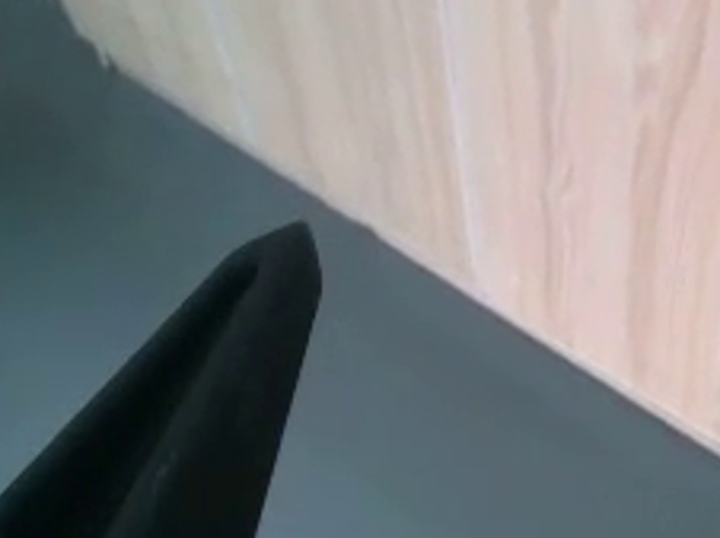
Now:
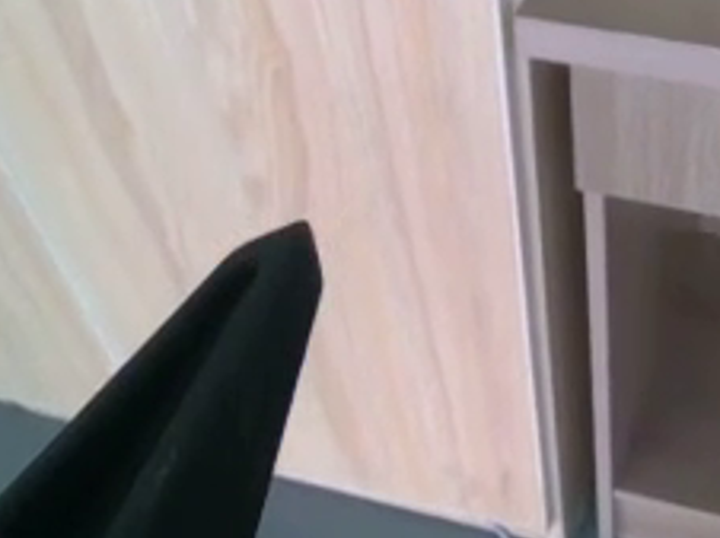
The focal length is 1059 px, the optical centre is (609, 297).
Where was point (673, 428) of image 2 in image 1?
out of view
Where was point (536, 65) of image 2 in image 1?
out of view
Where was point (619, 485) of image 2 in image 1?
out of view
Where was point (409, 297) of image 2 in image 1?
out of view
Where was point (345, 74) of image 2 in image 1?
out of view
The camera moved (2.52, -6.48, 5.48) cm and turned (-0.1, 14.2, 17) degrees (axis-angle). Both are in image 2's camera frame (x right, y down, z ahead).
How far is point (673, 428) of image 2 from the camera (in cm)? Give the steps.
In image 1: out of view, so can't triangulate
Estimated depth ≈ 104.7 cm
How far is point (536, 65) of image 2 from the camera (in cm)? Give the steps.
In image 1: out of view, so can't triangulate
Estimated depth ≈ 62.7 cm
